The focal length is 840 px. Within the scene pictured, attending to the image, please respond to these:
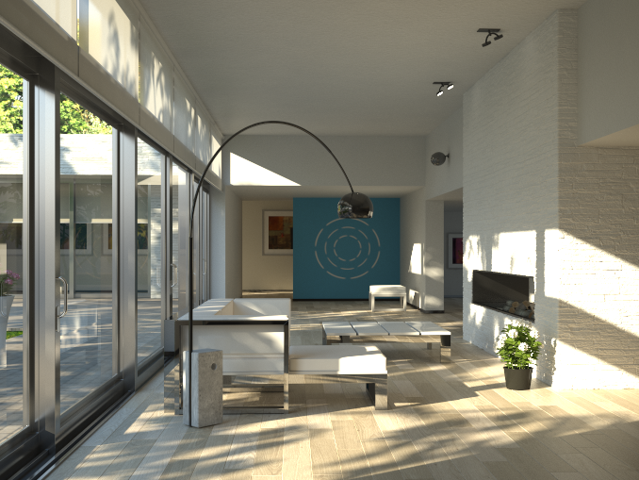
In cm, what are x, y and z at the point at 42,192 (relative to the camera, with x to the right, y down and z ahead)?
(-154, -26, 471)

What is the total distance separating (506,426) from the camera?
5.27m

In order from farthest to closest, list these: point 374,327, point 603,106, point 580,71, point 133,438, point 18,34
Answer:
1. point 374,327
2. point 580,71
3. point 603,106
4. point 133,438
5. point 18,34

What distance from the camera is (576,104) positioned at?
6.66m

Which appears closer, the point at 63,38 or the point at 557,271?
the point at 63,38

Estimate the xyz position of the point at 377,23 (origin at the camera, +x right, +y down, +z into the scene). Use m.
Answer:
(0.50, -1.85, 7.13)

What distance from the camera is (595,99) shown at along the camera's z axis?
20.5 ft

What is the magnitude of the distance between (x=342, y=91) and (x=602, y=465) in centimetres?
679

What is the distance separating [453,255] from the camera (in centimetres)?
1892

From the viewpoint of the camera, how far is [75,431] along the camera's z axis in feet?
16.9

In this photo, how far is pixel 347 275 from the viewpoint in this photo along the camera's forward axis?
1775 centimetres

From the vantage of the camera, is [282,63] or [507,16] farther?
[282,63]

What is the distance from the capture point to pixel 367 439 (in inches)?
194

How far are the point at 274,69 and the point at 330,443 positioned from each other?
5169mm

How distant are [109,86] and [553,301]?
3.80 m

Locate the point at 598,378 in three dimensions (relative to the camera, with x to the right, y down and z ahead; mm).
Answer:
(2244, 1113, 6641)

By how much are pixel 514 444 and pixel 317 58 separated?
194 inches

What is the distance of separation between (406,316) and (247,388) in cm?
750

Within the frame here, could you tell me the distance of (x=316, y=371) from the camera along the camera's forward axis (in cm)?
582

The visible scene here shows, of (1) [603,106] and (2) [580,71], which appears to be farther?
(2) [580,71]

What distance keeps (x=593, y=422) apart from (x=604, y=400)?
834mm

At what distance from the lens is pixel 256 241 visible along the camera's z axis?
21.5m

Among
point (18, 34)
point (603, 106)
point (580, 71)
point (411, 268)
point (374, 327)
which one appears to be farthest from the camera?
point (411, 268)
